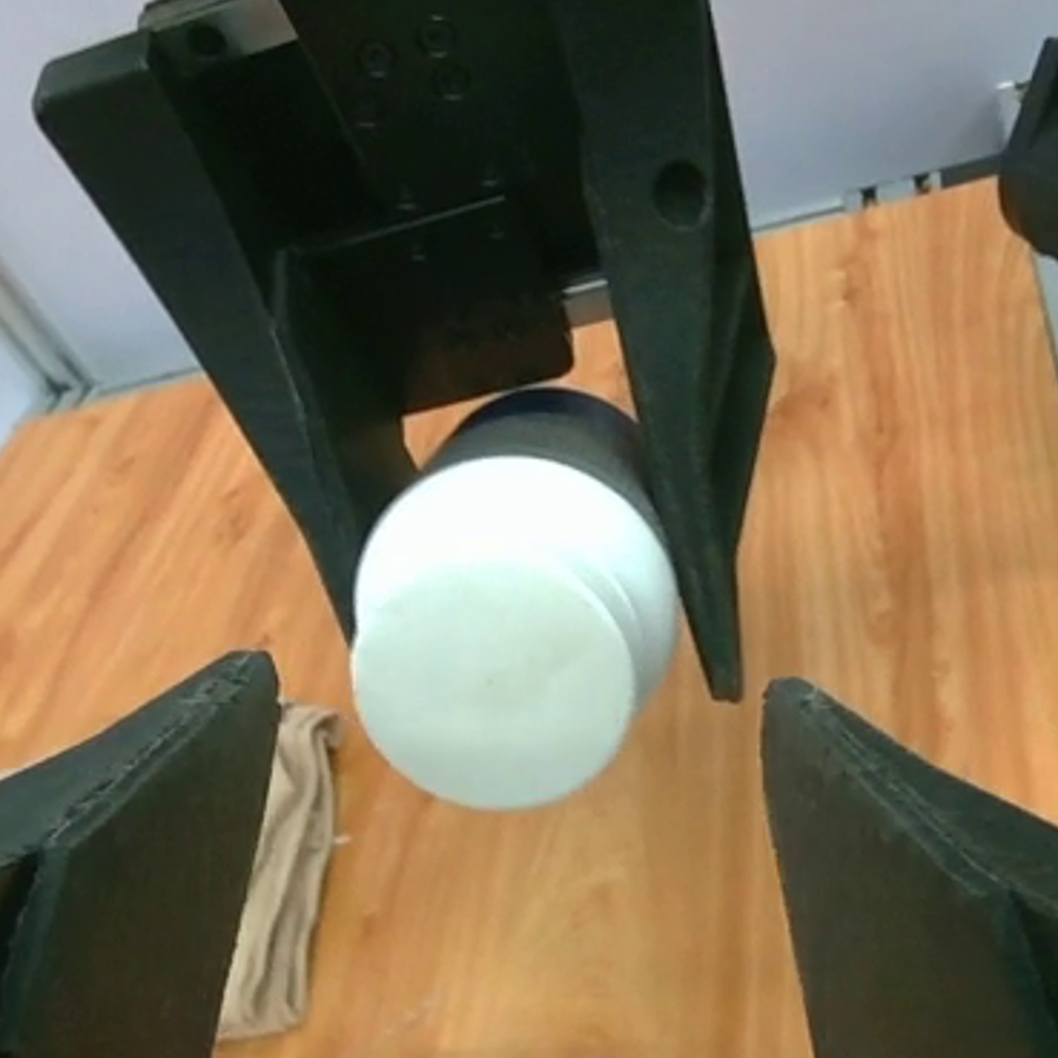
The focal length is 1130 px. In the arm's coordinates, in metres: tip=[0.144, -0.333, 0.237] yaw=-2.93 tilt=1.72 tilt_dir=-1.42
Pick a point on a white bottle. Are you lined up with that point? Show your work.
White bottle: at (514, 646)
Going straight down, the gripper lands at: (516, 688)
Error right in the picture ≈ 0.003 m
Error up in the picture ≈ 0.003 m
Picture right, in the arm's axes = (cos(yaw), sin(yaw)) = (cos(-2.93), sin(-2.93)) = (-0.978, -0.210)
Picture up, in the arm's axes = (-sin(yaw), cos(yaw)) = (0.210, -0.978)
Move = error right · picture right + error up · picture up = 0.003 · (-0.978, -0.210) + 0.003 · (0.210, -0.978) = (-0.002, -0.004) m
New position = tip + move = (0.144, -0.333) + (-0.002, -0.004) = (0.142, -0.337) m
Distance to move = √((-0.002)² + (-0.004)²) = 0.004 m
Lined up (within 0.02 m)? 0.004 < 0.02, so yes
